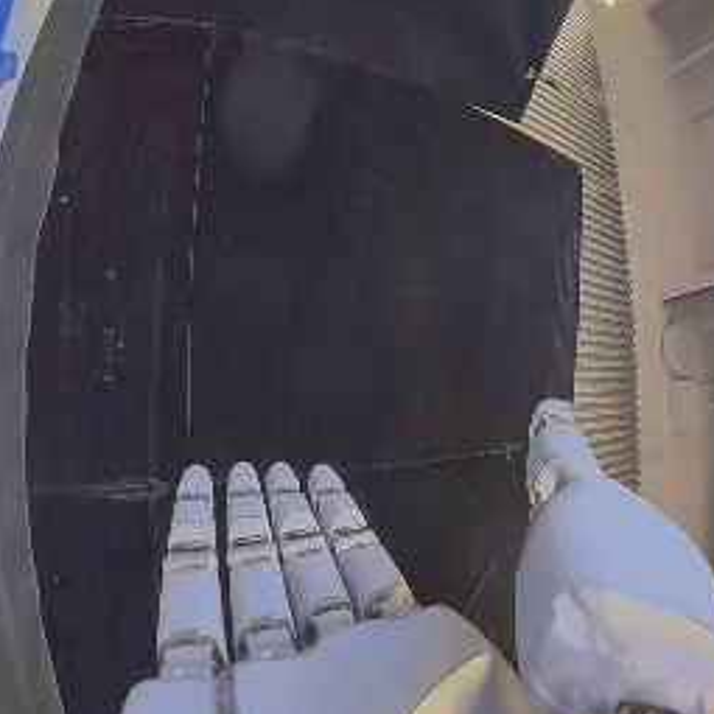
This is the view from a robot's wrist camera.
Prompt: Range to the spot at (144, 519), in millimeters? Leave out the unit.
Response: 667

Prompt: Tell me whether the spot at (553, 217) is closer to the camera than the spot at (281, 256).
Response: No.

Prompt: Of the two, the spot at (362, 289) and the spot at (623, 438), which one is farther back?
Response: spot at (623, 438)

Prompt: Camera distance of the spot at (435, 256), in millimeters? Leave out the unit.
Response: 910

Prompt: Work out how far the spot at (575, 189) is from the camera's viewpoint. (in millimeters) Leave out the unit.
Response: 1065

